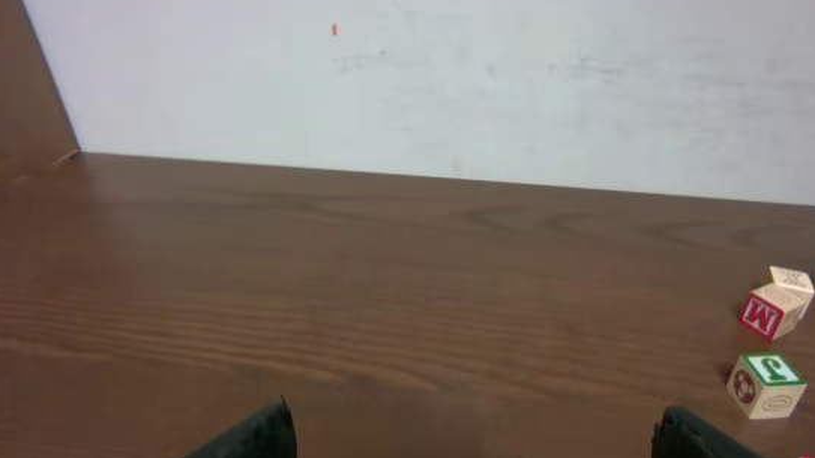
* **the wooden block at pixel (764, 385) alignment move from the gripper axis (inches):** 7 right and 5 down
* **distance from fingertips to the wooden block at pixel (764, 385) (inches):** 11
